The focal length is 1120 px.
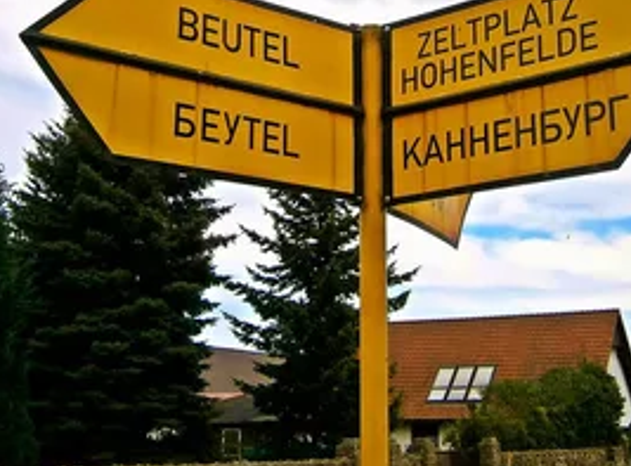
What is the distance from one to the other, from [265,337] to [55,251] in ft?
23.3

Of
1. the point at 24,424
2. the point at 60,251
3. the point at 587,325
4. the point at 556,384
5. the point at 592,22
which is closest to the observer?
the point at 592,22

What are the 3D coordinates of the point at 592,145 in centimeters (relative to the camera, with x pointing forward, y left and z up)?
(367, -91, 29)

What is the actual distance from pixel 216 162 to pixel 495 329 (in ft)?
157

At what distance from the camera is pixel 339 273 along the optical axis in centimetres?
3232

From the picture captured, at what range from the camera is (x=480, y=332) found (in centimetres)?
5061

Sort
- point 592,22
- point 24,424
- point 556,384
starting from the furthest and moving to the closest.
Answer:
1. point 556,384
2. point 24,424
3. point 592,22

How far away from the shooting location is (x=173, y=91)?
3782 mm

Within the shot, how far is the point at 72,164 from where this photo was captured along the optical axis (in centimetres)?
2900

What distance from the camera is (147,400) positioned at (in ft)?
89.7

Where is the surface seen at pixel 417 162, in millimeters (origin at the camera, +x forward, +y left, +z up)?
(4035, -366, 256)

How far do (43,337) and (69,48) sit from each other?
81.3ft

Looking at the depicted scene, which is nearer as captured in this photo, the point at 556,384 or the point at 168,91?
the point at 168,91

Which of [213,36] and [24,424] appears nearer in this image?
[213,36]

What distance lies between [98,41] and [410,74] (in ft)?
3.78

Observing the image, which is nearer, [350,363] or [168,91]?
[168,91]

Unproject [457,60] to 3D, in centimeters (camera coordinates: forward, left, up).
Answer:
(400, -51, 62)

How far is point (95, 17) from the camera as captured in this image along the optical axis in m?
3.70

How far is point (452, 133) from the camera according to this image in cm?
397

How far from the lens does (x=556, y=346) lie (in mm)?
48105

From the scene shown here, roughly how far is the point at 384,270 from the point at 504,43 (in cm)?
91

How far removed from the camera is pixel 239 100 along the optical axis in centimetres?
389

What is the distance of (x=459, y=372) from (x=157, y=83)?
45543 millimetres
